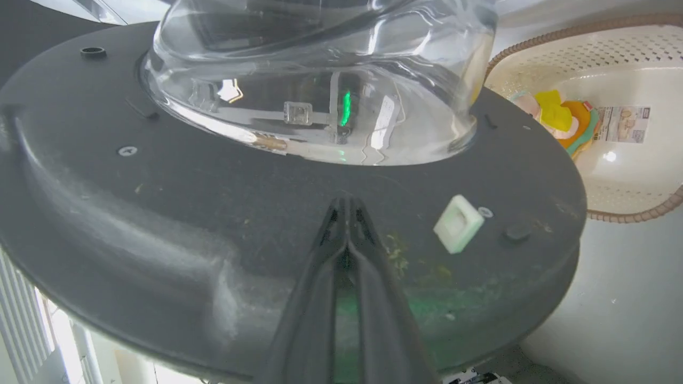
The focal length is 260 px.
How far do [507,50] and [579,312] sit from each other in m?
0.490

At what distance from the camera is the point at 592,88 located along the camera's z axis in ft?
1.341

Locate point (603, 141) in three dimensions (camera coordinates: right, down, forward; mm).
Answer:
(427, -77, 401)

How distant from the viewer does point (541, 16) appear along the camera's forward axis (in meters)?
0.310

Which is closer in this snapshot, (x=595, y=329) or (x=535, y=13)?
(x=535, y=13)

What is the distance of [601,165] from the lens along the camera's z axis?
0.408m

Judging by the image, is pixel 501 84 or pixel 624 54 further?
pixel 501 84

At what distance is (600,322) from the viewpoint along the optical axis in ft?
1.426

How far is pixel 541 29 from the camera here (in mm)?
337

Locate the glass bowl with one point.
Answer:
(320, 80)

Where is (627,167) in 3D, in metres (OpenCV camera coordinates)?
(0.442, -0.033, 0.377)

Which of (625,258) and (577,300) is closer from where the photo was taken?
(625,258)

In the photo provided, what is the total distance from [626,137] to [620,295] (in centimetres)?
25.7

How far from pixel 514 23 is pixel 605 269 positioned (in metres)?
0.426

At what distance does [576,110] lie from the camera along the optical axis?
0.415 meters

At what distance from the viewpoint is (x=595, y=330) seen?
0.447 meters

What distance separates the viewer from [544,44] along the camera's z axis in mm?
356

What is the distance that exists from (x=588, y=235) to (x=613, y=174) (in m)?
0.115
